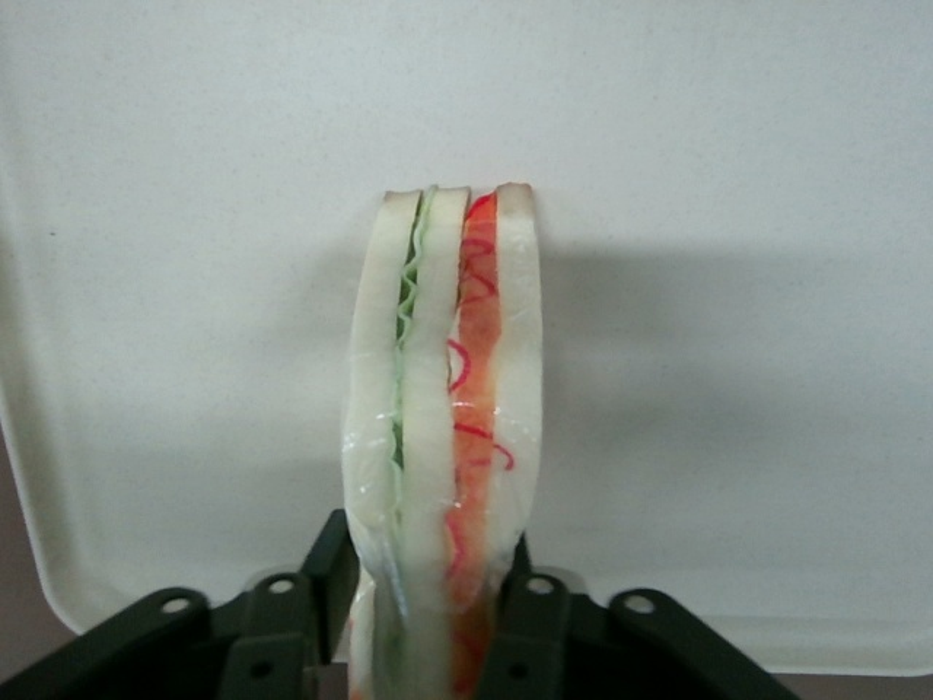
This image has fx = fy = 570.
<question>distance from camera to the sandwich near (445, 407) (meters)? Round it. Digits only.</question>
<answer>0.13</answer>
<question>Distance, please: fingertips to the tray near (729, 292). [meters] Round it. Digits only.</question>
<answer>0.13</answer>
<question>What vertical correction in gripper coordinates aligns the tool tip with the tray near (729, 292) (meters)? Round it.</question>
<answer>up by 0.07</answer>
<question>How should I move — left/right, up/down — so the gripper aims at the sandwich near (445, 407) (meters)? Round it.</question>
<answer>right by 0.01, up by 0.04</answer>
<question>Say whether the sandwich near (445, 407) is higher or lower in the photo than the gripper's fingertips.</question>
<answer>higher</answer>
